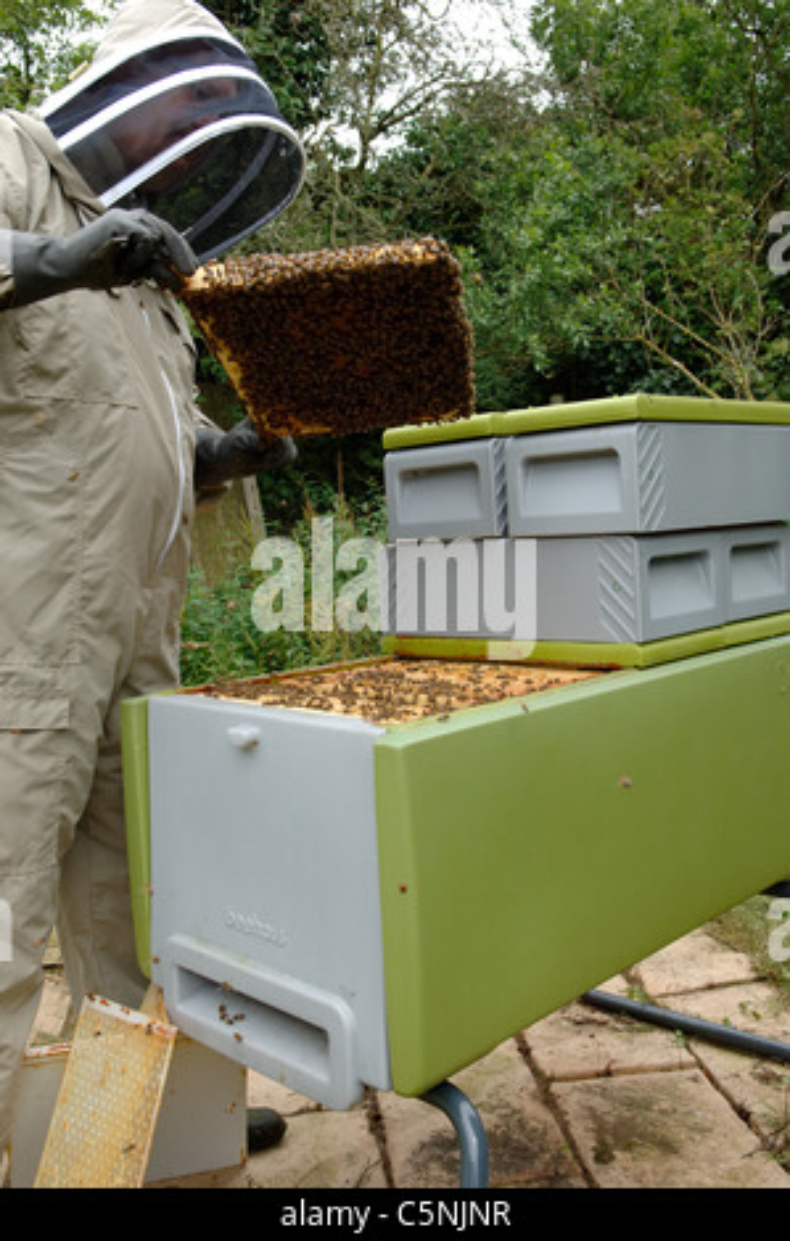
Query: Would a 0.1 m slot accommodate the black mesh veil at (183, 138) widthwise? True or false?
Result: False.
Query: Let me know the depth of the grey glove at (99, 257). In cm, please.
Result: The camera is 177.8 cm from the grey glove at (99, 257).
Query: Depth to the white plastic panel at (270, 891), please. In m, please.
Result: The depth is 1.773 m.
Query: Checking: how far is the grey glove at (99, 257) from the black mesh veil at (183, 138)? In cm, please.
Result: Straight line: 38.3 cm.
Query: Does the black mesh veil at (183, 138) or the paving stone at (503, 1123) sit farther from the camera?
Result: The paving stone lies farther out.
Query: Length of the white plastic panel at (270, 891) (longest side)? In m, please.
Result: I'd say 0.497 m.
